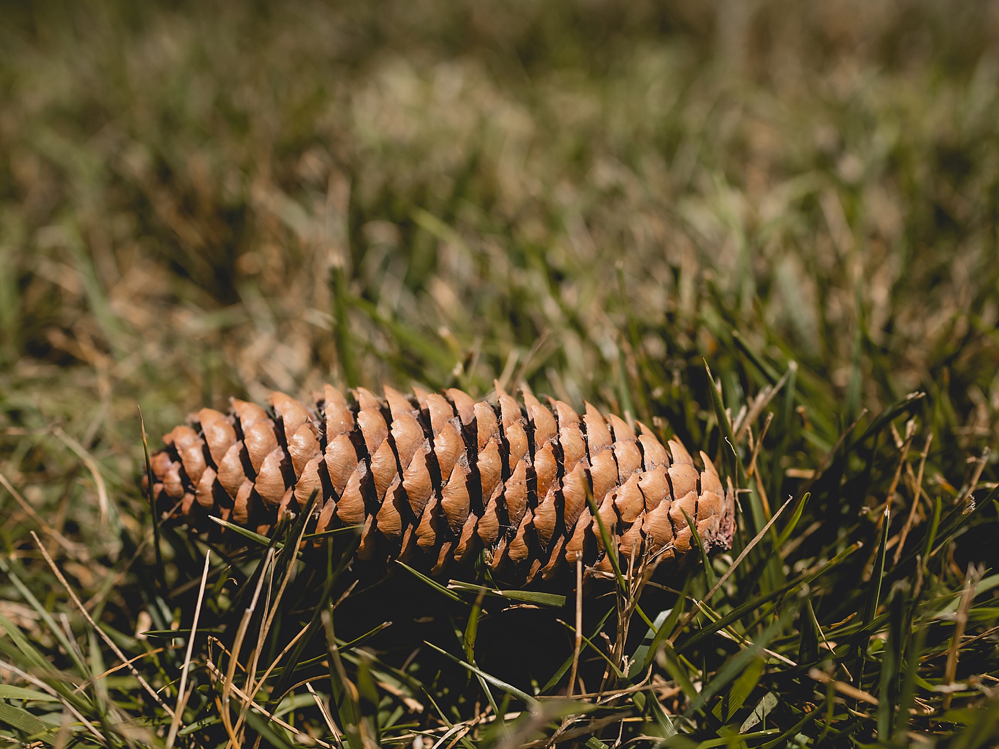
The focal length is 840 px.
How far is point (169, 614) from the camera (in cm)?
21.0
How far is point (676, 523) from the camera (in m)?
0.187
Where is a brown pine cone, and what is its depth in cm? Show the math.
Location: (447, 476)
Opposite edges: (156, 454), (730, 502)
Size in pixels = sqrt((730 - 156)**2 + (502 - 454)**2) = 576 px
Actual size ~ 12.7 cm
Distance = focal length * actual size / size in pixels = 840 * 12.7 / 576 = 18.5 cm
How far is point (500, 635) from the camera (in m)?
0.203
